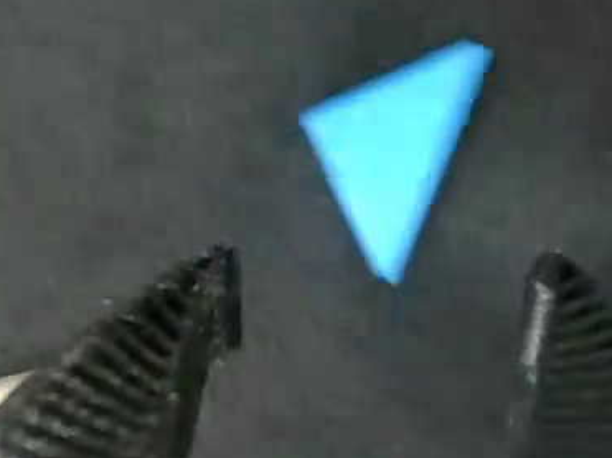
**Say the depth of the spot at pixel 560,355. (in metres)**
approximately 0.10 metres

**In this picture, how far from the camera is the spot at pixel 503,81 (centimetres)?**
approximately 14 centimetres

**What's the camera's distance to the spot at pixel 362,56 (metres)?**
approximately 0.14 metres

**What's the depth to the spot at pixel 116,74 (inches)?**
approximately 6 inches

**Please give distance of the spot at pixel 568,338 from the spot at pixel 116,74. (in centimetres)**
approximately 10 centimetres

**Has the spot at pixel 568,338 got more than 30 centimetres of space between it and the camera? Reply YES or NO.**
NO

